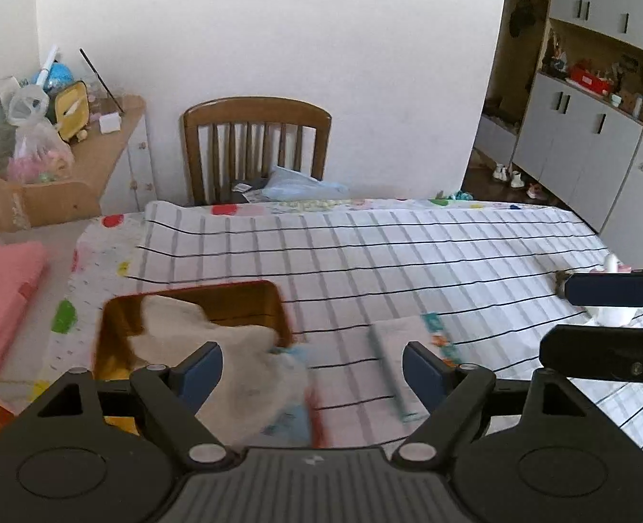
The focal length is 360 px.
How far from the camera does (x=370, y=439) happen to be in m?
0.299

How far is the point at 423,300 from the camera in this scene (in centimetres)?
44.6

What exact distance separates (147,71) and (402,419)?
1120mm

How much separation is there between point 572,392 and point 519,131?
2966mm

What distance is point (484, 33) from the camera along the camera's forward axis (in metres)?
1.076

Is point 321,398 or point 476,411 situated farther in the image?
point 321,398

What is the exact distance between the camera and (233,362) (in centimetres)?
24.1

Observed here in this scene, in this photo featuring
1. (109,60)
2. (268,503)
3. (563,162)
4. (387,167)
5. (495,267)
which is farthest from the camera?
(563,162)

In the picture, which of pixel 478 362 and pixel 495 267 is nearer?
pixel 478 362

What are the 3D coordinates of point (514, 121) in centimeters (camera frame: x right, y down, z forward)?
(159.6, -114.7, 247.8)

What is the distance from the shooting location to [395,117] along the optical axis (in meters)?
1.240

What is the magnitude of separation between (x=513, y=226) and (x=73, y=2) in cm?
131.4

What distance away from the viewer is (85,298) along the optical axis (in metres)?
0.383

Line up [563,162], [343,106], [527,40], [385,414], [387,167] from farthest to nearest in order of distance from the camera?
[527,40]
[563,162]
[387,167]
[343,106]
[385,414]

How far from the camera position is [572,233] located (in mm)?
637

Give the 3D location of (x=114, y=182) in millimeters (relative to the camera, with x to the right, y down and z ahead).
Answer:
(-423, -162, 635)

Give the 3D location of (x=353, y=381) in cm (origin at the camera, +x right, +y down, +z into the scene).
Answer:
(3.2, 12.1, 34.8)

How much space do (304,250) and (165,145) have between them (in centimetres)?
84.2

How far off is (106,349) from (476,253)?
52.8cm

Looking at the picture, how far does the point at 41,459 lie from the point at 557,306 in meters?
0.588

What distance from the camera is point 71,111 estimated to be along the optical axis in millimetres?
656

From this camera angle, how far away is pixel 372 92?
3.793 feet
